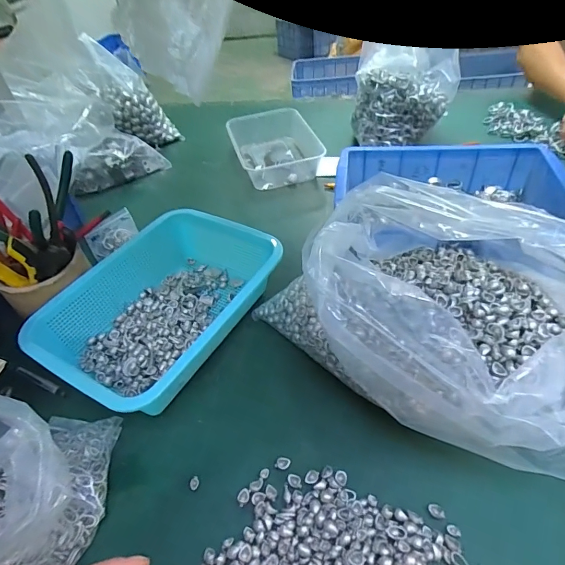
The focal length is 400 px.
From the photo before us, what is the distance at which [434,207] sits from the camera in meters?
0.38

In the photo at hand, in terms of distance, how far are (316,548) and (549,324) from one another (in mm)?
271

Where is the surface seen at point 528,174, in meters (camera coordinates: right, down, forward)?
(0.366, -0.161, 0.600)

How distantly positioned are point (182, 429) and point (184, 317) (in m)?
0.14

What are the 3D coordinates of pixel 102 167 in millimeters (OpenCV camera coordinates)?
(-324, -206, 725)

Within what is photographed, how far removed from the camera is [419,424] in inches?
13.51

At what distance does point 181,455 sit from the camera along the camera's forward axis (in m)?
0.39

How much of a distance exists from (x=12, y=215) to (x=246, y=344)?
1.026ft

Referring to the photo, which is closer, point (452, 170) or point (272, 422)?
point (272, 422)

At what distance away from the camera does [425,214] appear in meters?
0.39

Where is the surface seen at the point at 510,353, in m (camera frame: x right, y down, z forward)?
(0.182, 0.056, 0.320)

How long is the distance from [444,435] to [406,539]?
8.6 centimetres

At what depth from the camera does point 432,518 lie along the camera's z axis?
0.33 m

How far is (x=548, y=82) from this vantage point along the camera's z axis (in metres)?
0.74

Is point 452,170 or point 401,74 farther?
point 401,74

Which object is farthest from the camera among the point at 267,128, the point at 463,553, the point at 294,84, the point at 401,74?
the point at 294,84

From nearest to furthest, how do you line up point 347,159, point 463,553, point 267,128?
point 463,553
point 347,159
point 267,128

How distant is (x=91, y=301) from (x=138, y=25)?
1.183 feet

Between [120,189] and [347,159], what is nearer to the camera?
[347,159]

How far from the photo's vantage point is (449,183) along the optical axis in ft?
2.04

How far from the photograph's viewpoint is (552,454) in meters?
0.30

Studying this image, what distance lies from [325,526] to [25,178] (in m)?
0.53

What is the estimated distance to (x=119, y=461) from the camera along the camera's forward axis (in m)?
0.39
